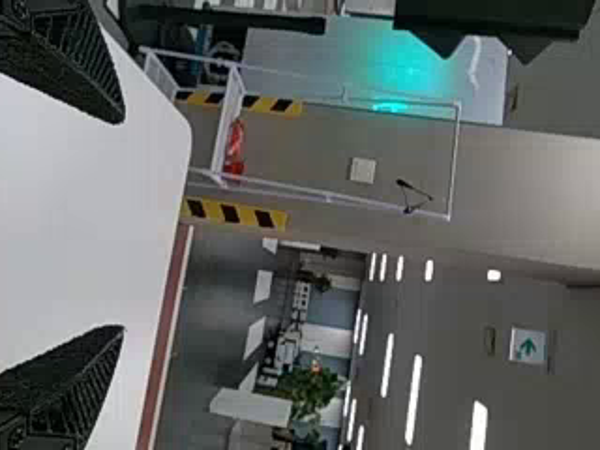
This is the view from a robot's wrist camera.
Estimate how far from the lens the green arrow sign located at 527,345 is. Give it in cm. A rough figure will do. It's roughly 289 centimeters from the lens.
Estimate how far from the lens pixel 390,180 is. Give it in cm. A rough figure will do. It's roughly 215 centimeters from the lens.
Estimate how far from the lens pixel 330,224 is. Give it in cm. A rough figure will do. It's roughly 214 centimeters from the lens.
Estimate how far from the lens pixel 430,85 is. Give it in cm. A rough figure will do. It's roughly 231 centimeters from the lens.
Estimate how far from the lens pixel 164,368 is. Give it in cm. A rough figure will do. It's roughly 299 centimeters from the lens.
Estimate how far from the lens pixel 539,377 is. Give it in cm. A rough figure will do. It's roughly 301 centimeters from the lens.
